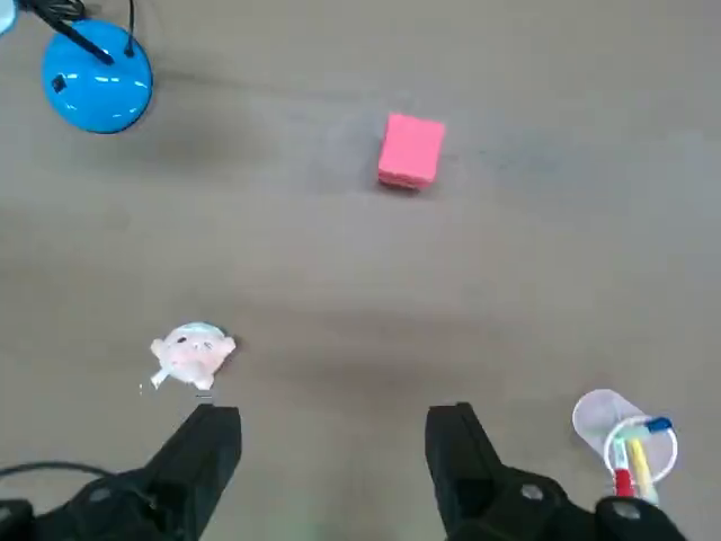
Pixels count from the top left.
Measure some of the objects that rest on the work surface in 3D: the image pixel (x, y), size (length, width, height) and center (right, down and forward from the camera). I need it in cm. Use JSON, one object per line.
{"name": "pink block", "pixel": [410, 153], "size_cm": [7.0, 6.1, 12.3], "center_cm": [5.5, -13.5, 52.5]}
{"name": "small plush doll", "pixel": [193, 353], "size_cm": [10.7, 8.4, 5.9], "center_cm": [-22.8, 11.2, 59.6]}

